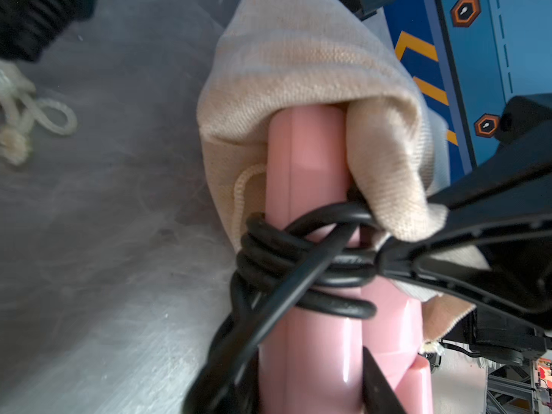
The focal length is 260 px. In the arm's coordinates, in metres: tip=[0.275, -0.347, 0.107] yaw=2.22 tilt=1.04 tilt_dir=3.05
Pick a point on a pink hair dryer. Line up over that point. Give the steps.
Pink hair dryer: pixel (340, 342)
Where the gripper would land: (198, 329)
Gap right in the picture ~ -0.017 m (measured in the arm's xy plane; from this camera angle, the point appears right of the landing spot)
Gap up in the picture ~ 0.012 m (measured in the arm's xy plane; from this camera angle, the point appears below the landing spot)
Picture right, in the arm's axes = (cos(yaw), sin(yaw)) = (cos(2.22), sin(2.22)) = (-0.605, 0.797)
Picture up, in the arm's axes = (-sin(yaw), cos(yaw)) = (-0.797, -0.605)
Move = gap right * picture right + gap up * picture up = -0.017 * (-0.605, 0.797) + 0.012 * (-0.797, -0.605) = (0.001, -0.021) m
New position = tip + move = (0.275, -0.347) + (0.001, -0.021) = (0.276, -0.368) m
Distance to move = sqrt(0.001**2 + (-0.021)**2) = 0.021 m
Already lined up (within 0.02 m)? 0.021 >= 0.02, so no
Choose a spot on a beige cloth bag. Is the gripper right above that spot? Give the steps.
Beige cloth bag: pixel (297, 53)
Where the gripper would land: (198, 329)
Gap right in the picture ~ -0.033 m (measured in the arm's xy plane; from this camera angle, the point appears right of the landing spot)
Gap up in the picture ~ 0.088 m
Picture right, in the arm's axes = (cos(yaw), sin(yaw)) = (cos(2.22), sin(2.22)) = (-0.605, 0.797)
Picture up, in the arm's axes = (-sin(yaw), cos(yaw)) = (-0.797, -0.605)
Move = gap right * picture right + gap up * picture up = -0.033 * (-0.605, 0.797) + 0.088 * (-0.797, -0.605) = (-0.050, -0.080) m
New position = tip + move = (0.275, -0.347) + (-0.050, -0.080) = (0.225, -0.427) m
Distance to move = sqrt((-0.050)**2 + (-0.080)**2) = 0.094 m
Lined up (within 0.02 m)? 0.094 >= 0.02, so no
